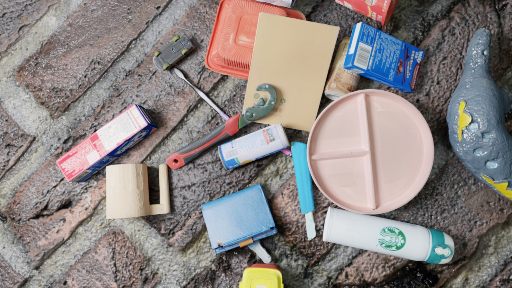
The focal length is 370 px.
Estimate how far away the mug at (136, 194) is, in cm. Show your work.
Opposite edges: (106, 191), (169, 191)
True span: about 12.8 cm
Apparent span = 169 - 106 = 63 px
Distance = focal length * true span / apparent span = 370 * 12.8 / 63 = 75.2 cm
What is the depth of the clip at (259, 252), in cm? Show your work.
Opposite edges: (253, 242), (267, 263)
True span: about 5.0 cm
Apparent span = sqrt((267 - 253)^2 + (263 - 242)^2) = 25 px
Distance = focal length * true span / apparent span = 370 * 5.0 / 25 = 74.0 cm
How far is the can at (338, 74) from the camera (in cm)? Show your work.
Opposite edges: (349, 37), (329, 98)
True span: about 12.6 cm
Apparent span = sqrt((349 - 329)^2 + (98 - 37)^2) = 64 px
Distance = focal length * true span / apparent span = 370 * 12.6 / 64 = 72.8 cm
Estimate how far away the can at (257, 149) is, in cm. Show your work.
Opposite edges: (220, 159), (285, 134)
True span: about 13.8 cm
Apparent span = sqrt((285 - 220)^2 + (159 - 134)^2) = 70 px
Distance = focal length * true span / apparent span = 370 * 13.8 / 70 = 72.9 cm
